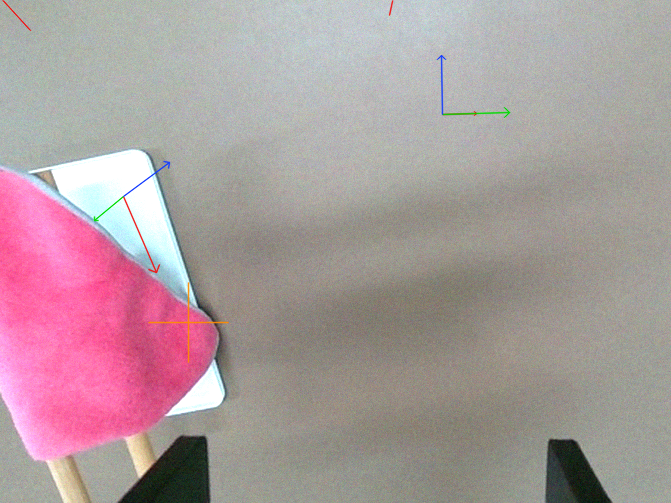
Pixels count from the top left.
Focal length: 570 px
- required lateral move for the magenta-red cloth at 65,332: left
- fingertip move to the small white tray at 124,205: left by 23.6 cm / up by 5.8 cm / forward by 32.1 cm
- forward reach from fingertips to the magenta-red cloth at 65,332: 21.7 cm
